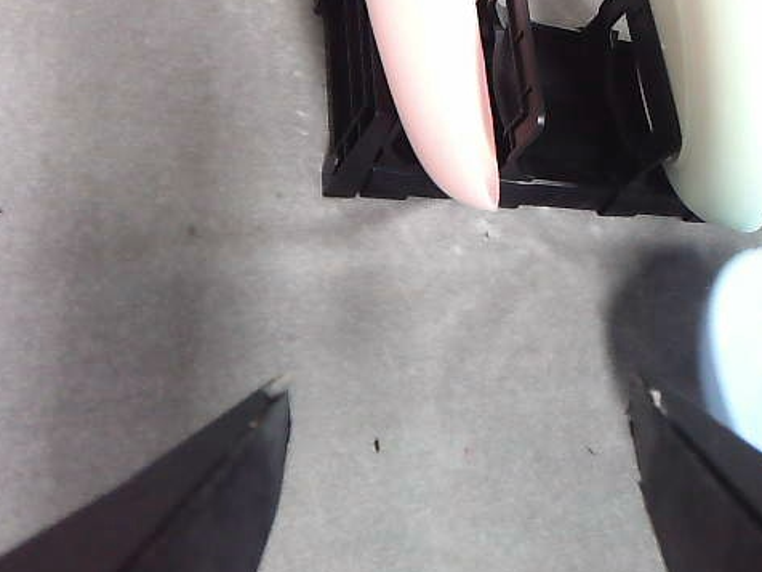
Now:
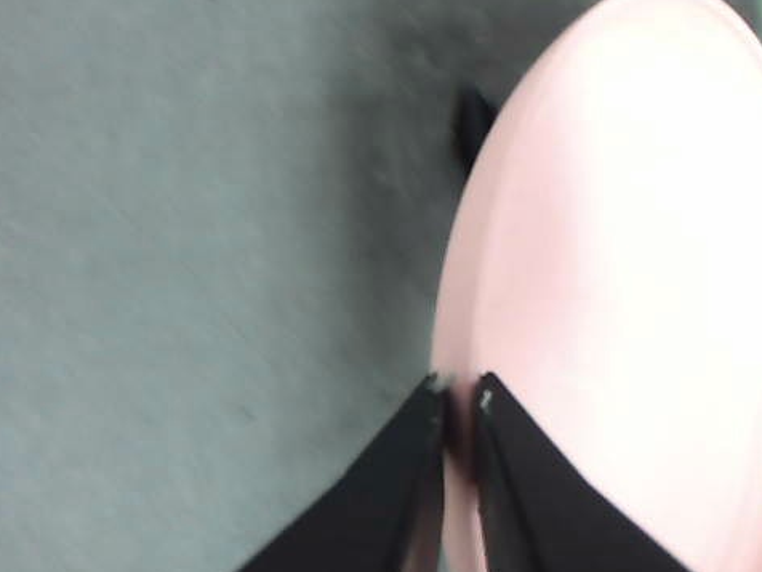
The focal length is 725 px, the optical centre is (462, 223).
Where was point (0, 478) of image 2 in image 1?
out of view
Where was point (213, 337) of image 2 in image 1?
out of view
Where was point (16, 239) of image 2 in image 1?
out of view
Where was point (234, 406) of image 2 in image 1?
out of view
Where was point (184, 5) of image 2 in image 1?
out of view
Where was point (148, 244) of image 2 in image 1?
out of view
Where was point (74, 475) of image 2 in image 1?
out of view
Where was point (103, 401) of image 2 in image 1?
out of view
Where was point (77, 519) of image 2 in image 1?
out of view
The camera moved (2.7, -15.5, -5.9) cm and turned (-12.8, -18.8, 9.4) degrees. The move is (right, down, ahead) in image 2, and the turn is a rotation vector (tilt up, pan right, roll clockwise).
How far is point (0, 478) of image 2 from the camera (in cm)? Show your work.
Match in image 1: out of view, so can't triangulate
Depth ~ 37.3 cm
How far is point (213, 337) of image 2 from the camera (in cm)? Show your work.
Match in image 1: out of view, so can't triangulate
Depth ~ 39.4 cm
